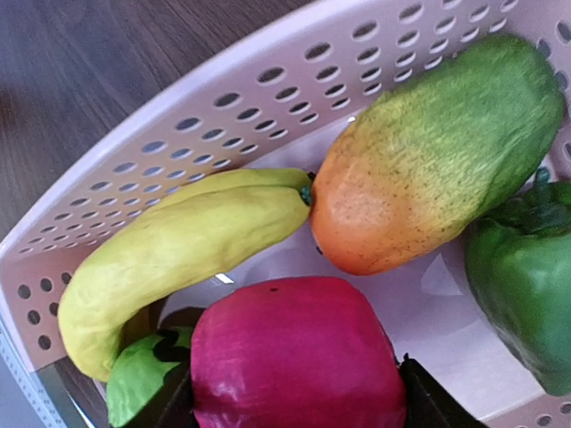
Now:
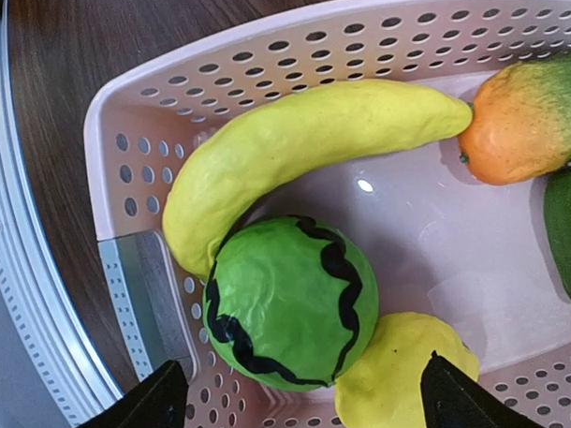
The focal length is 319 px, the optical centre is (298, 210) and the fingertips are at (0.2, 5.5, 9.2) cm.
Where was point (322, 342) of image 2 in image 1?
out of view
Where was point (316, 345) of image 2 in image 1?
out of view
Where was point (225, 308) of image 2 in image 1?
[110, 418]
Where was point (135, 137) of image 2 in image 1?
[36, 281]
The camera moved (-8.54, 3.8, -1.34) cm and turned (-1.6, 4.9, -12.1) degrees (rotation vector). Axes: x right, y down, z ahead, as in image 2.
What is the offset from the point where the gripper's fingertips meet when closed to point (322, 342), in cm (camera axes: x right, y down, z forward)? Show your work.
Match in image 1: out of view, so can't triangulate
Depth ≈ 10.8 cm
Right of the camera ≈ 0.9 cm
Down from the camera ≈ 4.8 cm
From the fingertips = (right, down, depth) − fingertips = (0.9, 4.8, 10.8) − (0.2, 5.5, 9.2) = (0.7, -0.7, 1.6) cm
Would the fingertips close on that exact spot? no
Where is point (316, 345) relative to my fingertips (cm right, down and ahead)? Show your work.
Match in image 1: out of view, so can't triangulate
Depth ≈ 10.8 cm
Right of the camera ≈ 0.7 cm
Down from the camera ≈ 4.9 cm
From the fingertips = (right, down, depth) − fingertips = (0.7, 4.9, 10.8) − (0.2, 5.5, 9.2) = (0.5, -0.6, 1.6) cm
Would the fingertips close on that exact spot? no
